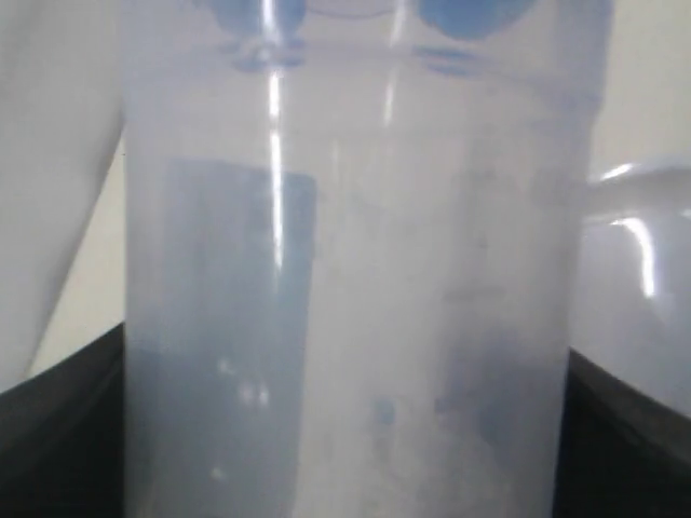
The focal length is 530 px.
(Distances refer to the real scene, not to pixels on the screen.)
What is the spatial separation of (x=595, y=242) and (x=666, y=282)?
2.9 centimetres

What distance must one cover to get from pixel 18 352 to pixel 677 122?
0.461 metres

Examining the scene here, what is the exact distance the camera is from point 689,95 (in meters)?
0.212

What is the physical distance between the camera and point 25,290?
16.96 inches

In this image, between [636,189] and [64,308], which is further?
[64,308]

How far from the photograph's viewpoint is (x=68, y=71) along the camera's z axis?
1.578ft

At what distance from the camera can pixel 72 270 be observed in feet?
1.471

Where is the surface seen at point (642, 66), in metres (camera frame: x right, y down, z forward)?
(0.127, -0.071, 0.228)

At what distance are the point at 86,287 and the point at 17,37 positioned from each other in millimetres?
219

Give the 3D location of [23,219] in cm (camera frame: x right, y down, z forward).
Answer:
(-26.0, -1.2, 43.5)

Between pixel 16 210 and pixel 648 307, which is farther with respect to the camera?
pixel 16 210

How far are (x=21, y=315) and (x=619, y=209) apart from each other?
429mm

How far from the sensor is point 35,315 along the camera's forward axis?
435 millimetres

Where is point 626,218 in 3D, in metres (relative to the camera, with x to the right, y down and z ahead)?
(0.109, -0.006, 0.206)

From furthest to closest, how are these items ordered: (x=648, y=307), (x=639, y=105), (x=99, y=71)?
(x=99, y=71), (x=639, y=105), (x=648, y=307)

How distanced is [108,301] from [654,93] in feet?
1.202

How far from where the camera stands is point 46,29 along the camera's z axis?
469mm

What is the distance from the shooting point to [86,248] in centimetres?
45.0

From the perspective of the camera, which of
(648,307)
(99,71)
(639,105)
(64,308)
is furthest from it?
(99,71)

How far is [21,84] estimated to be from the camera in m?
0.446

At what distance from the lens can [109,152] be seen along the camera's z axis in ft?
1.654

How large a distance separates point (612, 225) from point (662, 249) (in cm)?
2.0

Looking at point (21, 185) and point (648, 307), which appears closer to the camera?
point (648, 307)
